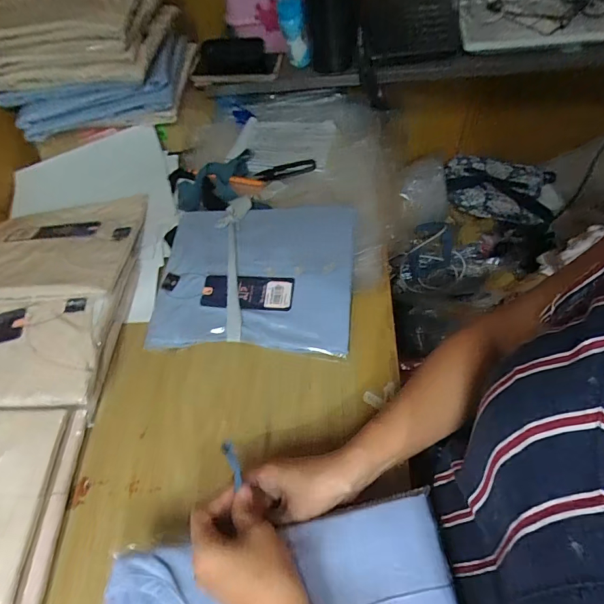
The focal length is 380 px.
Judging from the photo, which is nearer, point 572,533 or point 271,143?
point 572,533

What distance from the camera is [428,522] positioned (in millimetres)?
290

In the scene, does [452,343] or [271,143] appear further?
[271,143]

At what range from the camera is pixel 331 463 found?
13.01 inches

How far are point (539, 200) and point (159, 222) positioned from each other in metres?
0.954

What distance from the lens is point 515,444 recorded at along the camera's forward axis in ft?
0.708

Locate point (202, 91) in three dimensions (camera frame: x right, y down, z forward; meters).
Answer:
(-0.181, -0.384, 0.698)

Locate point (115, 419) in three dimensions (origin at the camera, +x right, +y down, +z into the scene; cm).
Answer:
(-21.8, 13.7, 44.9)

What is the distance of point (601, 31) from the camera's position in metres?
0.603

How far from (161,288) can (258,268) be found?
0.133 metres

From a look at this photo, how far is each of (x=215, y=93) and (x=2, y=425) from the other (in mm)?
609

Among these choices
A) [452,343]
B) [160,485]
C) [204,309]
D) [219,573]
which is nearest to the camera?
[219,573]

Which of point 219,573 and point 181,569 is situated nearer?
point 219,573

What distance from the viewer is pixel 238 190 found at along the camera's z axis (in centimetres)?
59.2

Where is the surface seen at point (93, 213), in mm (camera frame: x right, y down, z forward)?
(-317, -134, 582)

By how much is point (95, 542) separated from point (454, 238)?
831mm

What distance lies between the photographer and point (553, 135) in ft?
3.484

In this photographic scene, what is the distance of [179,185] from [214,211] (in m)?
0.096

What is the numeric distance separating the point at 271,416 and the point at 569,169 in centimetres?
107.2

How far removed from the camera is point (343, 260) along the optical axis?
1.665 ft

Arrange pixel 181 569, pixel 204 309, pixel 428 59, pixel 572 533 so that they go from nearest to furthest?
pixel 572 533 < pixel 181 569 < pixel 204 309 < pixel 428 59

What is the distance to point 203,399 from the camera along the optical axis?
44.3 cm

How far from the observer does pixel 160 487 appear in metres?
0.404
